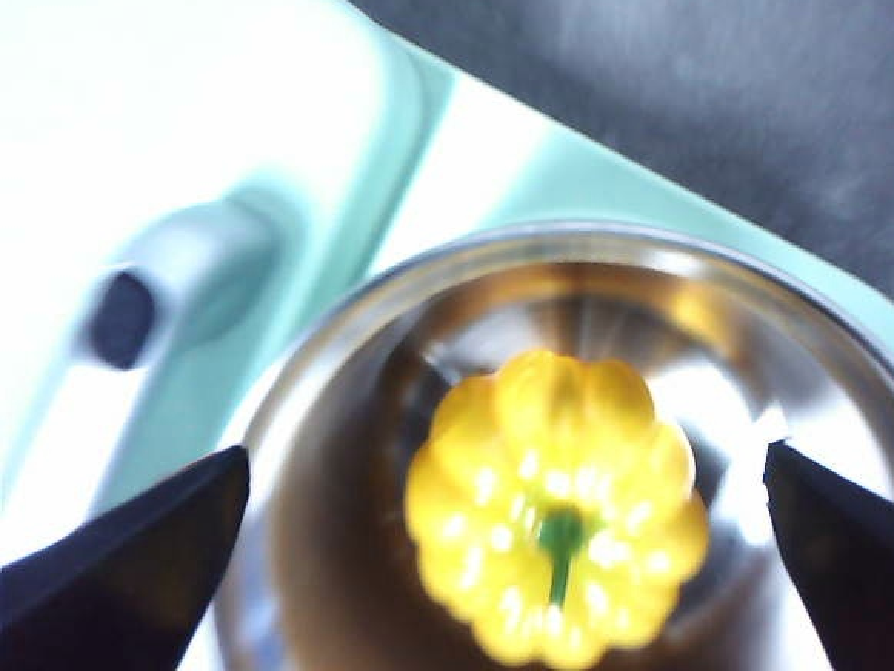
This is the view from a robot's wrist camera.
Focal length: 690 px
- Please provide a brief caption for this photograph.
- Yellow pumpkin in a metal bowl
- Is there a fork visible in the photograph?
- No, there is no fork visible in the photograph.
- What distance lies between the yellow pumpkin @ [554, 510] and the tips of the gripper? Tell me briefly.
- Approximately 4.9 cm.
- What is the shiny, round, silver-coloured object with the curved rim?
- It is a metal bowl or similar open metal container.
